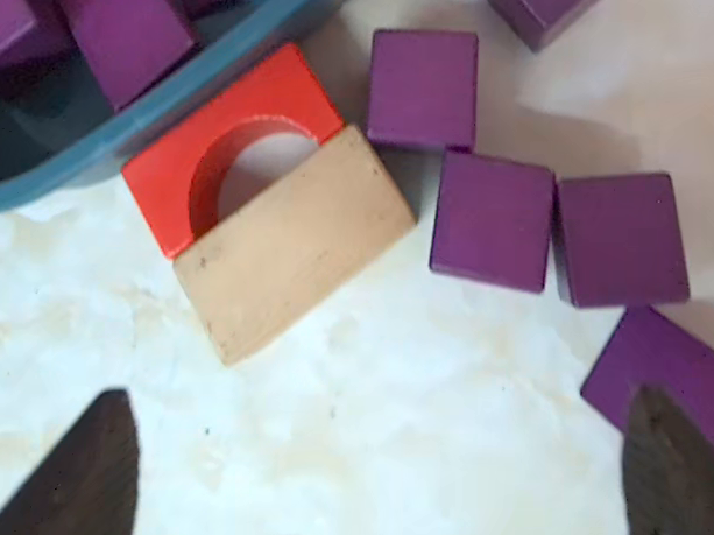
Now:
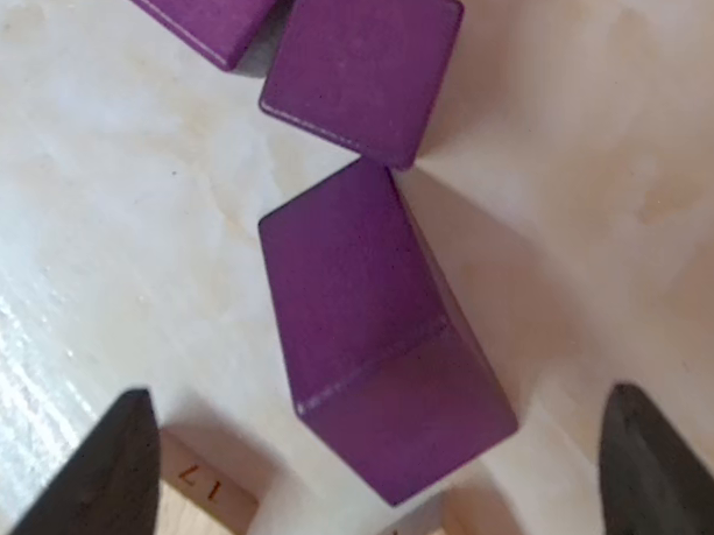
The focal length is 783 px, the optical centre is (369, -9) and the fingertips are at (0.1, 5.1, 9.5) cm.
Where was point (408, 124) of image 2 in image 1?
[673, 268]
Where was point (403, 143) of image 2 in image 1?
[676, 283]
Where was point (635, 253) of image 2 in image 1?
out of view
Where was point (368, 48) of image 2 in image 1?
[626, 231]
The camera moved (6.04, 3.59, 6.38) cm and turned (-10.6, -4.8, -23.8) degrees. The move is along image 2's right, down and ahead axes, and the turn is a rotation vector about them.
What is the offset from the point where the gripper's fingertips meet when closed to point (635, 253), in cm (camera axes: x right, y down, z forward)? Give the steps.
Match in image 1: out of view, so can't triangulate
Estimated depth ~ 15.6 cm
Right of the camera ~ 5.3 cm
Down from the camera ~ 4.9 cm
Offset = (right, down, depth) - fingertips = (5.3, 4.9, 15.6) - (0.1, 5.1, 9.5) = (5.2, -0.2, 6.1) cm
Would the fingertips close on that exact spot? no
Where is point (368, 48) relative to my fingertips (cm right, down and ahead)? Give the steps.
Match in image 1: (626, 231)
Lens distortion: small
Corrected for the turn = (626, 231) rotated by (10.6, 4.8, 23.8) degrees = (596, 180)
Disparity in x = 596 - 368 = 228 px
Pixels from centre = 596 - 369 = 227 px
Depth = (focal length * move right - pixels from centre * move ahead) / disparity = (783 * 6.04 - 227 * 6.38) / 228 = (4729.32 - 1448.26) / 228 = 3281.06 / 228 = 14.4 cm
Right of the camera = (x - centre x) * depth / focal length = (368 - 369) * 14.4 / 783 = 0.0 cm
Down from the camera = (y - centre y) * depth / focal length = (48 - (-9)) * 14.4 / 783 = 1.0 cm
Offset = (right, down, depth) - fingertips = (0.0, 1.0, 14.4) - (0.1, 5.1, 9.5) = (-0.1, -4.1, 4.9) cm
Would the fingertips close on that exact spot? no
